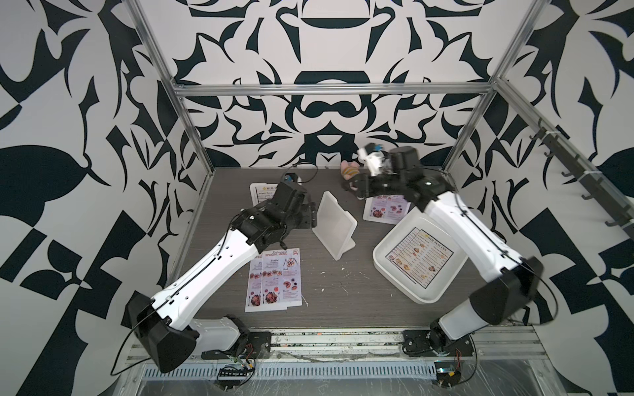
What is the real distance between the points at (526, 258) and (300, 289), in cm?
63.7
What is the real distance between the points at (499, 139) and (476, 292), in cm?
69.4
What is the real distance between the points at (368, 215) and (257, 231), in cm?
62.8
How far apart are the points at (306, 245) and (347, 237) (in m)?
0.207
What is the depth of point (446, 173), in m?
1.271
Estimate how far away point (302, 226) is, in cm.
65.4
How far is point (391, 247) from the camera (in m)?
0.958
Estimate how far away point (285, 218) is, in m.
0.547
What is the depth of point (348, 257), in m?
0.931
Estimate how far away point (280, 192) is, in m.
0.535
